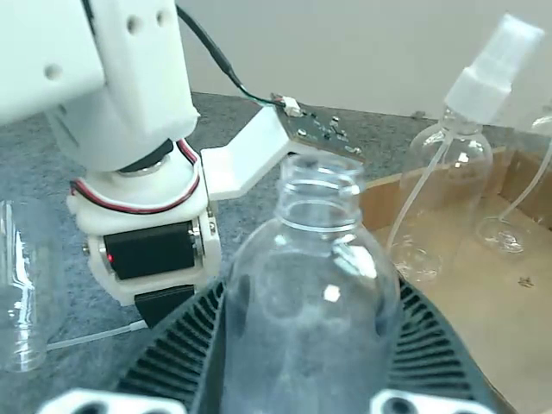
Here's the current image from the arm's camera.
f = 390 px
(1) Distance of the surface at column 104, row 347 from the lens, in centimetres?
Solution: 21.1 centimetres or so.
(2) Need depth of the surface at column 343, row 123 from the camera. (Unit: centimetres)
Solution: The surface at column 343, row 123 sits about 40.6 centimetres away.
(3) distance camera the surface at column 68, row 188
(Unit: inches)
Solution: I'd say 12.6 inches.
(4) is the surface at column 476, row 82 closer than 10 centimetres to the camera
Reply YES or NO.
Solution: NO.
